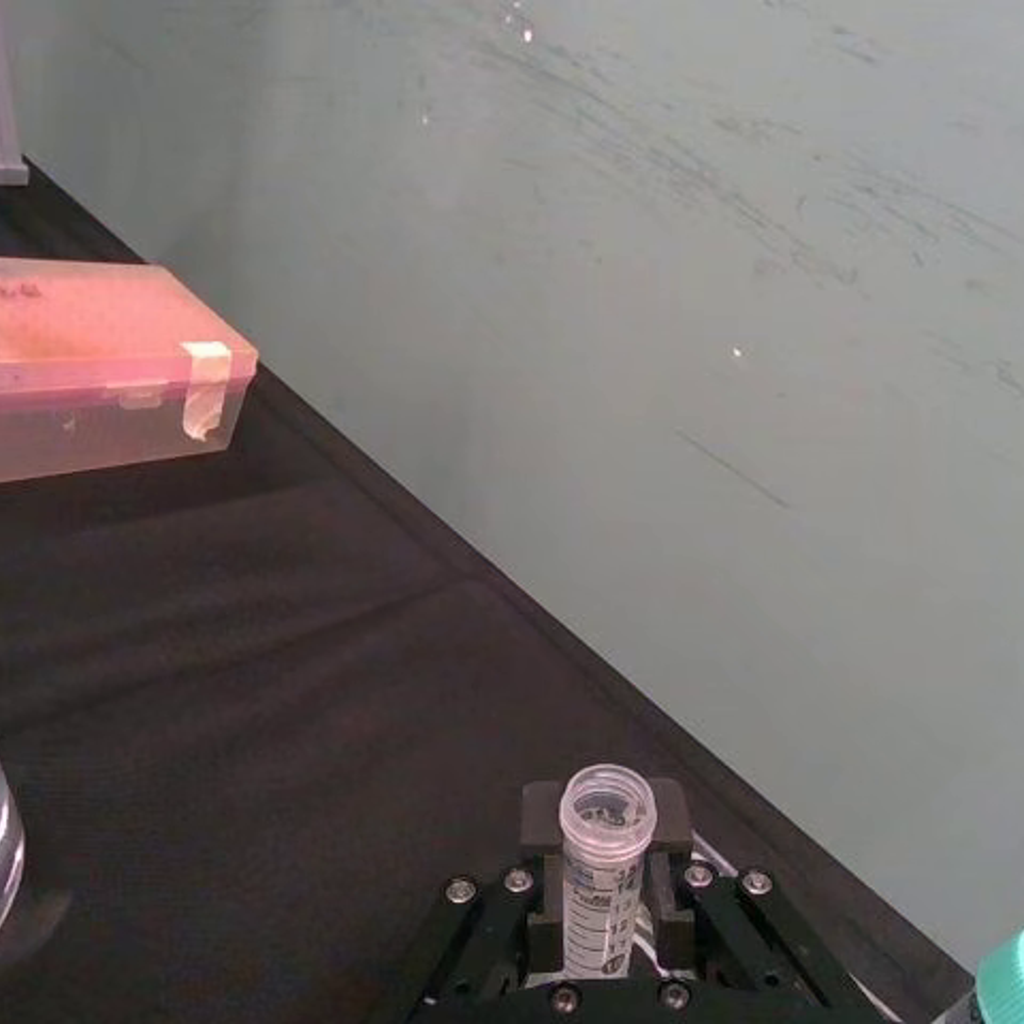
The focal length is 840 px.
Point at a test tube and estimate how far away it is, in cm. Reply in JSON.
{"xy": [606, 811], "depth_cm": 14.9}
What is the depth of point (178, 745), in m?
0.278
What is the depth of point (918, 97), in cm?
56.7
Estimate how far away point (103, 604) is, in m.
0.306
